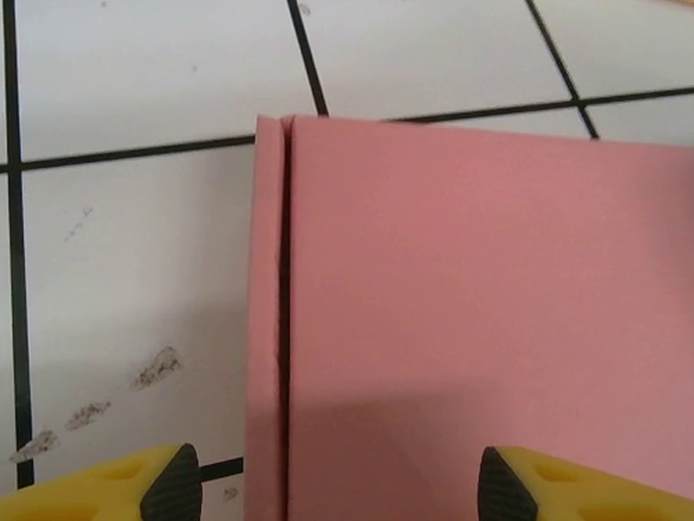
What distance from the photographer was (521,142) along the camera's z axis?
0.176 m

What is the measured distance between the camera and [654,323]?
6.39 inches

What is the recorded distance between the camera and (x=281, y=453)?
0.418 feet

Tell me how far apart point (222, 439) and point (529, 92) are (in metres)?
0.166

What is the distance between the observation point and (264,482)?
0.404 ft

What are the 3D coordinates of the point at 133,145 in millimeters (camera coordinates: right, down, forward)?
(-68, -37, 174)

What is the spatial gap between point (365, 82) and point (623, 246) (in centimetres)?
10.3

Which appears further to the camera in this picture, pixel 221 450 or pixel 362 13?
pixel 362 13

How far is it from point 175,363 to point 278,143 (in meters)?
0.067

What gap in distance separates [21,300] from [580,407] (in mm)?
155

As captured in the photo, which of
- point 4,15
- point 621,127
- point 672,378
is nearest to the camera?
point 672,378

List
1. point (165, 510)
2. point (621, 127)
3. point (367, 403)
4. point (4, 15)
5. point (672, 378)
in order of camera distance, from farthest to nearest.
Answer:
point (621, 127)
point (4, 15)
point (672, 378)
point (367, 403)
point (165, 510)

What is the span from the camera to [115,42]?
0.190 meters

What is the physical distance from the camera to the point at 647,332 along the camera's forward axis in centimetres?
16.0

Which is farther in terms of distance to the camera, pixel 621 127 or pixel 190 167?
pixel 621 127

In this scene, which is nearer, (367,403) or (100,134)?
(367,403)

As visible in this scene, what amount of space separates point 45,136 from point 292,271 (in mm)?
95

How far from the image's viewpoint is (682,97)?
22.4cm

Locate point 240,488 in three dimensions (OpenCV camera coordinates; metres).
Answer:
(-0.027, 0.059, 0.139)

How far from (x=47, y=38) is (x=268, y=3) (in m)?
0.079

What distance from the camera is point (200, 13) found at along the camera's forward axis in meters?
0.201

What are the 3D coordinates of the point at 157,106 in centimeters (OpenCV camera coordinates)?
(-6.3, -5.1, 18.2)

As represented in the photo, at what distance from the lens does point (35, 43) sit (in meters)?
0.184
